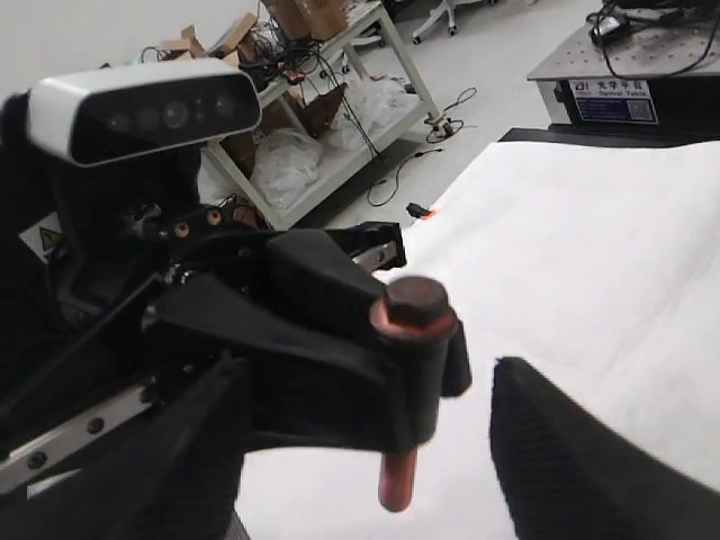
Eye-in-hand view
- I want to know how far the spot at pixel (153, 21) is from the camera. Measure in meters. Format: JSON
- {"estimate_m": 3.66}
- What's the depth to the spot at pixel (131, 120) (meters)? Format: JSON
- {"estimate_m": 0.15}
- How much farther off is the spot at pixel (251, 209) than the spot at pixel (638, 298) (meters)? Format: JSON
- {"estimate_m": 2.03}
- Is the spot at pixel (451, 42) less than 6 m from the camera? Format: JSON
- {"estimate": true}
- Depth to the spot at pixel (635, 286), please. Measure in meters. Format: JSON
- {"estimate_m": 0.51}
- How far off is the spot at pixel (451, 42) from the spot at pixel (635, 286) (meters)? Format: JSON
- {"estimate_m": 3.44}
